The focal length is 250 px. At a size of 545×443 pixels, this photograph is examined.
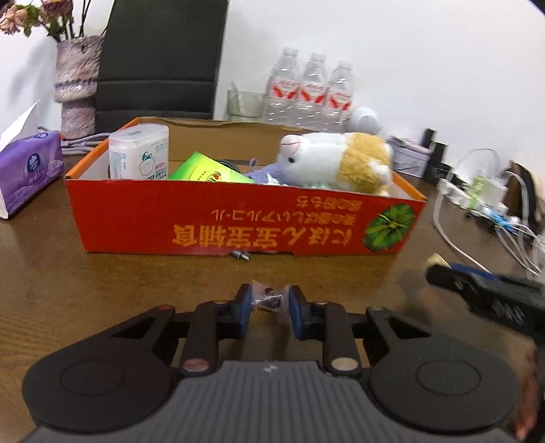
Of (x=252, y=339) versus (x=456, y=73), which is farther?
(x=456, y=73)

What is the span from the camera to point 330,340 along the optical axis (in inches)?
2.84

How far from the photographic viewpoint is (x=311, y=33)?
17.74 inches

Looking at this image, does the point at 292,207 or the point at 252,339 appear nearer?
the point at 252,339

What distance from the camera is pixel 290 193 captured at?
0.185 meters

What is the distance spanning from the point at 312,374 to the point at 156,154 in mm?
236

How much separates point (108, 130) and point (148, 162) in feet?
1.061

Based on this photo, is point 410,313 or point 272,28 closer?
point 410,313

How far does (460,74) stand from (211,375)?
0.866m

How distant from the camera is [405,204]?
0.219 meters

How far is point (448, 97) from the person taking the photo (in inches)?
21.00

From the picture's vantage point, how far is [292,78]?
18.74 inches

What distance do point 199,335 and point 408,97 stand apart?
0.720m

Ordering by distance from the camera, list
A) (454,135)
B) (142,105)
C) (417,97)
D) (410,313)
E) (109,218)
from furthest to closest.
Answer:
1. (454,135)
2. (417,97)
3. (142,105)
4. (410,313)
5. (109,218)

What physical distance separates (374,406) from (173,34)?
0.544m

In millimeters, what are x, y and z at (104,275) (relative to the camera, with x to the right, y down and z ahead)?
(-133, 37, 168)

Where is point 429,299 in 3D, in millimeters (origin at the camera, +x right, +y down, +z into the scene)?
(156, 70, 210)

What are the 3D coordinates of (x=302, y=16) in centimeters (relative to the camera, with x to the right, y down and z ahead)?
(7.1, -47.9, 42.6)

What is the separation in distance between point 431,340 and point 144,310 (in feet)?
0.543

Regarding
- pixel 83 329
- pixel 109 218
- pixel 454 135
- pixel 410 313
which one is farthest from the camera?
pixel 454 135

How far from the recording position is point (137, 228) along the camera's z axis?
0.579ft

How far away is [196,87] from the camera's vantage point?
410 mm

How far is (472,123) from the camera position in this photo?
1.877 feet
